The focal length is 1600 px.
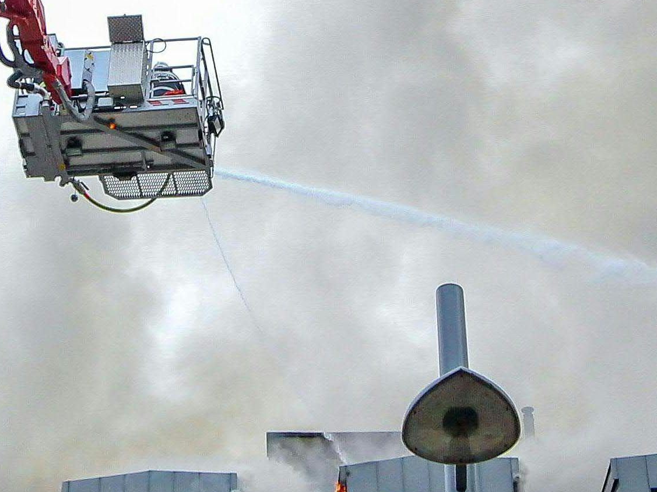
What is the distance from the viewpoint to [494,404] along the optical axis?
9.23m

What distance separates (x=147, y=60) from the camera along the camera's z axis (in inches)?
735

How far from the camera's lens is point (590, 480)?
26753 millimetres

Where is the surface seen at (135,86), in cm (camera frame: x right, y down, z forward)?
(-223, -185, 1852)

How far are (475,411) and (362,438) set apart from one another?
61.1 feet

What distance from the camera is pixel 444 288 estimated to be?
10.4 metres

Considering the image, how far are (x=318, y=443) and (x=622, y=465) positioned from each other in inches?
291

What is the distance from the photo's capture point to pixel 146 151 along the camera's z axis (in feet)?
62.5

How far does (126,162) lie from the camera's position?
63.1 ft

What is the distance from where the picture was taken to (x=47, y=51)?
58.0 ft

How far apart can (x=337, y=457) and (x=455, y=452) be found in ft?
60.0

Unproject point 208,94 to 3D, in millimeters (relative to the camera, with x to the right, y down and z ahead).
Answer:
(-1461, -1854, 19499)

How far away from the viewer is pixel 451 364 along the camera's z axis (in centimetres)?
1024

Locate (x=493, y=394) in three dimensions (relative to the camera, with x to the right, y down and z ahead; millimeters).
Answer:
(951, 856, 9166)

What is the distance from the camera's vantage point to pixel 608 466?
78.8ft
